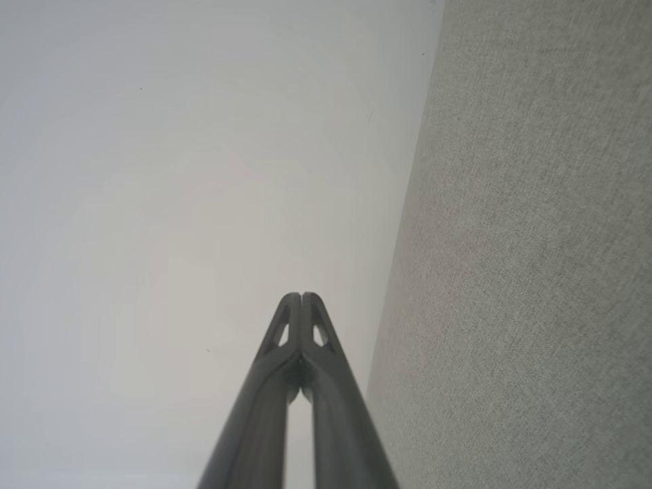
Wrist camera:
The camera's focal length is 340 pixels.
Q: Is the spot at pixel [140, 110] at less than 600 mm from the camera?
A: yes
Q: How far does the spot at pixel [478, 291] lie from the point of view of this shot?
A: 23.7 cm
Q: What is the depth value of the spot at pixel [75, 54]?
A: 37.8 cm
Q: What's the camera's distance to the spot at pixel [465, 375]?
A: 25.1 cm
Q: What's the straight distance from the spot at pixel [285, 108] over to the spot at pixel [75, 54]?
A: 26.8 cm
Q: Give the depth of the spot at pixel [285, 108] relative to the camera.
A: 45.1 cm
